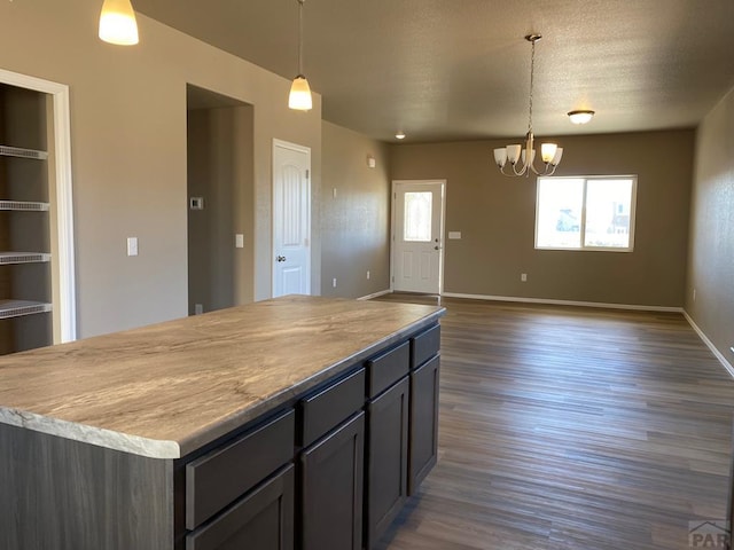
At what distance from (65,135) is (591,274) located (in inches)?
307

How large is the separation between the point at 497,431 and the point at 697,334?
449cm

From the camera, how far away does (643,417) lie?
12.3ft

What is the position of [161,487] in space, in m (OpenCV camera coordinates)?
(-0.41, 0.43, 1.09)

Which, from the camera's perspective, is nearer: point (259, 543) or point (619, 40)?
point (259, 543)

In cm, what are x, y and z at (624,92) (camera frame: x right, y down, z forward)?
(269, -191, 565)

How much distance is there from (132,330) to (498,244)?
26.4 ft

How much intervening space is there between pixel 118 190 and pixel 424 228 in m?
6.92

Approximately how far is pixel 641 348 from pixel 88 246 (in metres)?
5.35

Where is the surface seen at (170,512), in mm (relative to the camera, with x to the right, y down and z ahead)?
(-394, 477, 1085)

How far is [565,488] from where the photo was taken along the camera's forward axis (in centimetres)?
274

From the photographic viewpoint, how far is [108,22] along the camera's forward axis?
6.52 ft

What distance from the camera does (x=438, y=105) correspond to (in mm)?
6500

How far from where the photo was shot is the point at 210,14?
3678 mm

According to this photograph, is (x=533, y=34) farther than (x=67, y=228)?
Yes

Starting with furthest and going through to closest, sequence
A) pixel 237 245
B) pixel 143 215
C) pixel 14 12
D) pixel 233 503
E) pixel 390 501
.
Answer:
pixel 237 245, pixel 143 215, pixel 14 12, pixel 390 501, pixel 233 503

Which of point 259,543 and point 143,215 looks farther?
point 143,215

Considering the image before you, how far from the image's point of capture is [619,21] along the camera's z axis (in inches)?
145

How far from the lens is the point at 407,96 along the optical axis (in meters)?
6.04

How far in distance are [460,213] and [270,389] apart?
28.1 feet

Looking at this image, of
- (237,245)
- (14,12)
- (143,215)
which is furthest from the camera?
(237,245)

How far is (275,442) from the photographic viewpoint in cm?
138

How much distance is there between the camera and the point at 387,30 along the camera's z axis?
3945mm
